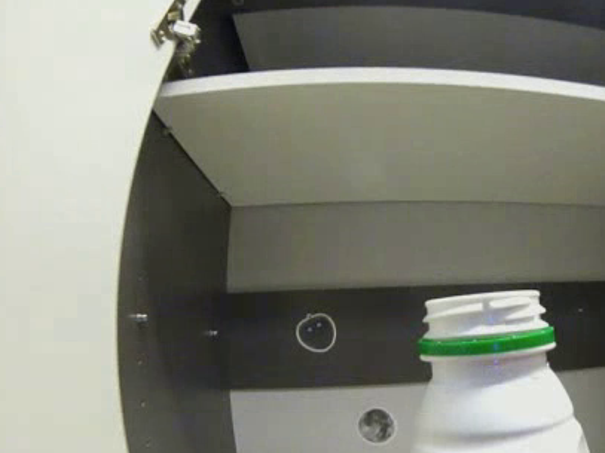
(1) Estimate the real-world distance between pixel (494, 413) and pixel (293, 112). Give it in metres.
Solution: About 0.338 m
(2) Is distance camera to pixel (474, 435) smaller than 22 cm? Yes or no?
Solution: Yes
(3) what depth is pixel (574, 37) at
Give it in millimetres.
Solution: About 450 mm
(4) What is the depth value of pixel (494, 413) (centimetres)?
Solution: About 9.8 cm
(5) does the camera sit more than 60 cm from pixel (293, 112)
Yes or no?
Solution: No
